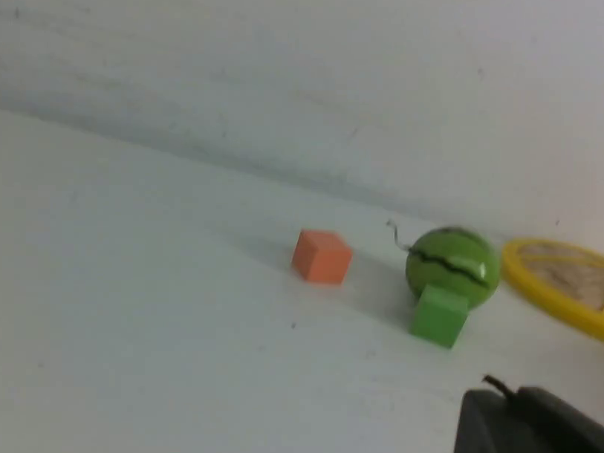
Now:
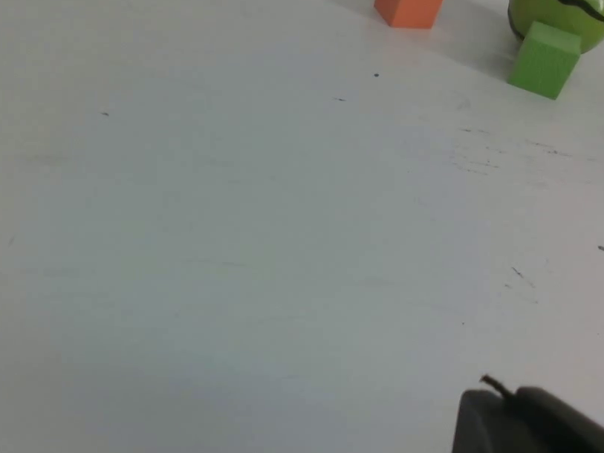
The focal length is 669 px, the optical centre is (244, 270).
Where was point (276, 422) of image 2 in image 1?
out of view
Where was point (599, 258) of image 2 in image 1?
out of view
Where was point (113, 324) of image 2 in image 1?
out of view
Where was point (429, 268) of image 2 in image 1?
out of view
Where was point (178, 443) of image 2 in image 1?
out of view
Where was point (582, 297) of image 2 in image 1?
out of view
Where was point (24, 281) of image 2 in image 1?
out of view
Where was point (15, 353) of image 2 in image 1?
out of view
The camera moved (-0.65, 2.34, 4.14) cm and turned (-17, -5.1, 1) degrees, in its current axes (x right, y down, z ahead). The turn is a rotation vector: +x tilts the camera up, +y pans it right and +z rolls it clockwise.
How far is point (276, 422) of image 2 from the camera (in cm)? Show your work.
Match in image 1: out of view, so can't triangulate
Estimated depth ~ 23.5 cm
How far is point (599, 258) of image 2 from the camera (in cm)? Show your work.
Match in image 1: out of view, so can't triangulate
Estimated depth ~ 34.8 cm
